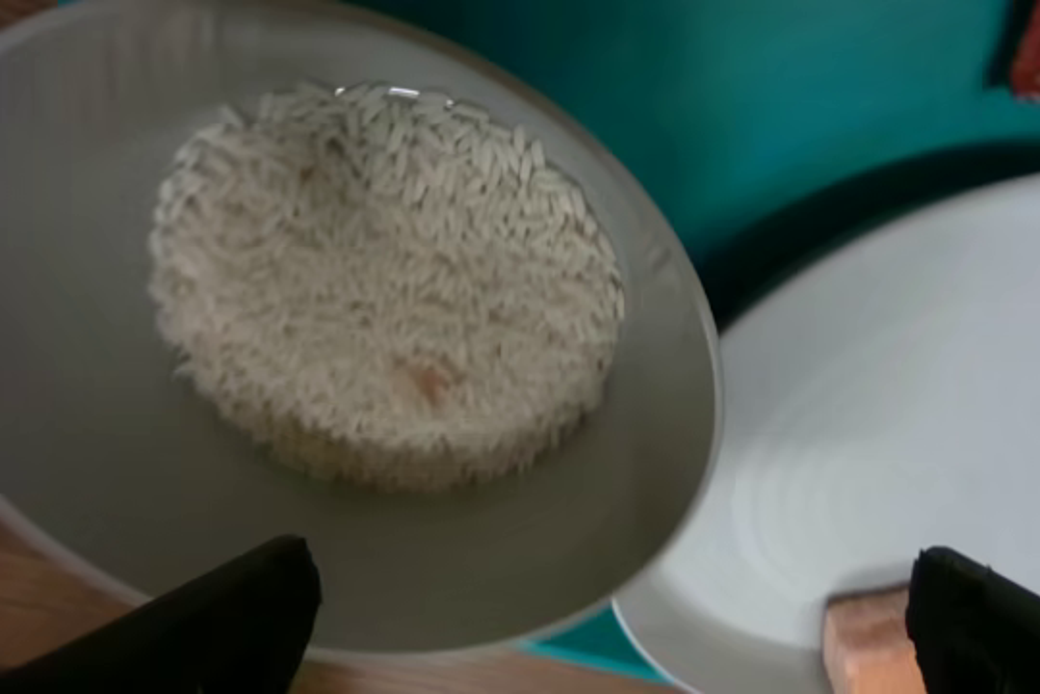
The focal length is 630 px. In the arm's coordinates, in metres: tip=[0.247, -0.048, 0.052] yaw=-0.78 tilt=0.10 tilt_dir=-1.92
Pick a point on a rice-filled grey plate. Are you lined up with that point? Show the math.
Rice-filled grey plate: at (143, 490)
Where the gripper would land: (601, 382)
Error right in the picture ~ -0.096 m
Error up in the picture ~ -0.014 m
Picture right, in the arm's axes = (cos(yaw), sin(yaw)) = (cos(-0.78), sin(-0.78)) = (0.711, -0.703)
Picture up, in the arm's axes = (-sin(yaw), cos(yaw)) = (0.703, 0.711)
Move = error right * picture right + error up * picture up = -0.096 * (0.711, -0.703) + (-0.014) * (0.703, 0.711) = (-0.078, 0.058) m
New position = tip + move = (0.247, -0.048) + (-0.078, 0.058) = (0.169, 0.010) m
Length of the move = sqrt((-0.078)**2 + 0.058**2) = 0.097 m
Lined up (within 0.02 m)? 0.097 >= 0.02, so no
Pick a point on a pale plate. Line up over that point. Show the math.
Pale plate: at (979, 392)
Where the gripper would land: (601, 382)
Error right in the picture ~ 0.092 m
Error up in the picture ~ -0.009 m
Picture right, in the arm's axes = (cos(yaw), sin(yaw)) = (cos(-0.78), sin(-0.78)) = (0.711, -0.703)
Picture up, in the arm's axes = (-sin(yaw), cos(yaw)) = (0.703, 0.711)
Move = error right * picture right + error up * picture up = 0.092 * (0.711, -0.703) + (-0.009) * (0.703, 0.711) = (0.059, -0.071) m
New position = tip + move = (0.247, -0.048) + (0.059, -0.071) = (0.306, -0.119) m
Length of the move = sqrt(0.059**2 + (-0.071)**2) = 0.092 m
Lined up before moving (within 0.02 m)? 0.092 >= 0.02, so no
